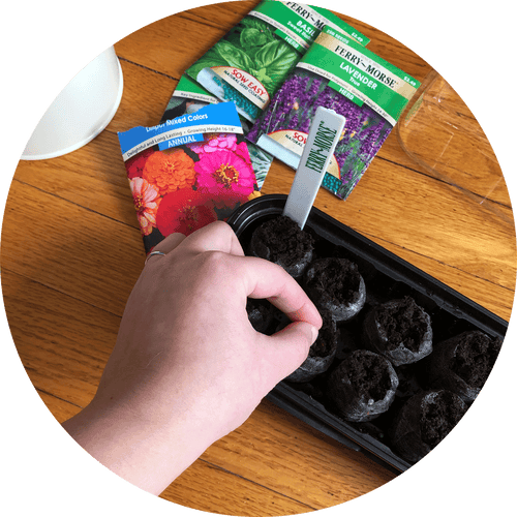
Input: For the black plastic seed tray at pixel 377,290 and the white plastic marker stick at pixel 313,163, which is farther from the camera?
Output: The black plastic seed tray.
